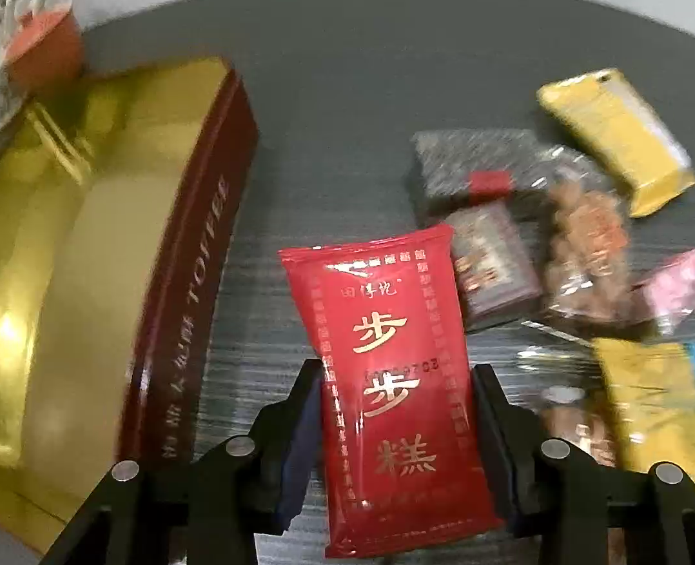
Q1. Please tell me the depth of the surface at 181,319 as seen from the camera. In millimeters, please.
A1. 139 mm

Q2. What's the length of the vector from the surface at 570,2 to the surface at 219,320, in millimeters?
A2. 384 mm

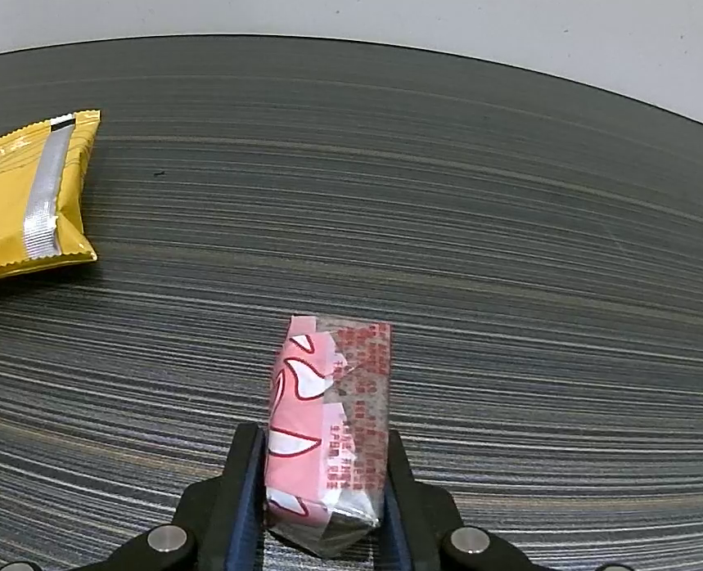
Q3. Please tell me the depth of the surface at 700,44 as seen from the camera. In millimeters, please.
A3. 279 mm

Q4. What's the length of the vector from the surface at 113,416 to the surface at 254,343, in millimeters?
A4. 48 mm

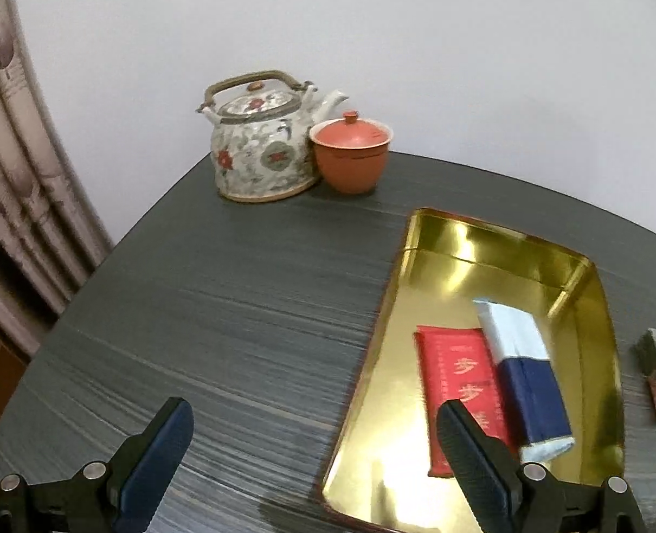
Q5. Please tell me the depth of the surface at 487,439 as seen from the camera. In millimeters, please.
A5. 77 mm

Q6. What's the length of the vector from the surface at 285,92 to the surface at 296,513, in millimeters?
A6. 391 mm

